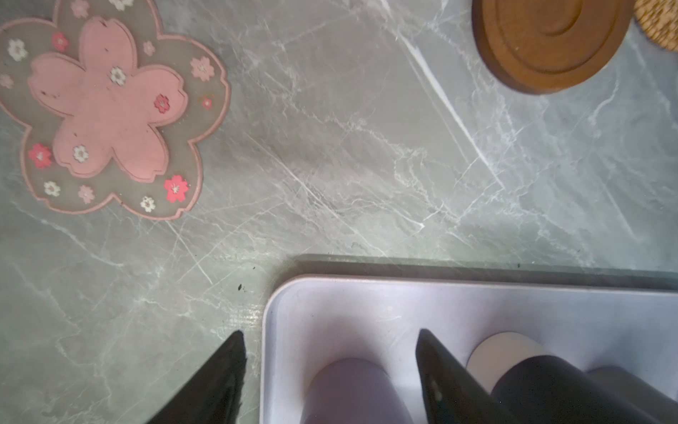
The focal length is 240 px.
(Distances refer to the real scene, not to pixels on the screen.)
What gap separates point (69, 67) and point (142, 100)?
49 millimetres

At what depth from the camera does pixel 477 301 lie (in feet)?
0.661

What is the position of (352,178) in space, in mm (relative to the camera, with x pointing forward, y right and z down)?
(180, 9, -24)

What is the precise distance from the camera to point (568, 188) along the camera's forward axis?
0.644 feet

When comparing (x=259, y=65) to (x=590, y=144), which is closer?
(x=259, y=65)

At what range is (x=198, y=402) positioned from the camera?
0.205 ft

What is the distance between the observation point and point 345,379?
17.7 centimetres

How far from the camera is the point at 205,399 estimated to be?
0.065 metres

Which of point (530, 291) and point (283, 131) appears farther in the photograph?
point (530, 291)

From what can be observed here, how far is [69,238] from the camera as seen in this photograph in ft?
0.556

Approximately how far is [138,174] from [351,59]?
0.555 feet

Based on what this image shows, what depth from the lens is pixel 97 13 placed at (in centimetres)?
15.0

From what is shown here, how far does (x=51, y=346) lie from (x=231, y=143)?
8.08 inches

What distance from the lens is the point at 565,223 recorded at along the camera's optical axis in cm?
20.1

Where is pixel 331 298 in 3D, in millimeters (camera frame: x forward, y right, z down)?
(190, -7, 63)

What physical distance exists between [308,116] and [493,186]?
0.151 meters

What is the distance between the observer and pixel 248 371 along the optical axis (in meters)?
0.197

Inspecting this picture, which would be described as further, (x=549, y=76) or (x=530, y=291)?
(x=530, y=291)

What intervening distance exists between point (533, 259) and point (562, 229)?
3.2cm

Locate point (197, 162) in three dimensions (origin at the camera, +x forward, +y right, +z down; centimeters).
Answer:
(16.8, -10.2, -3.3)

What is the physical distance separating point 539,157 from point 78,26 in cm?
33.7
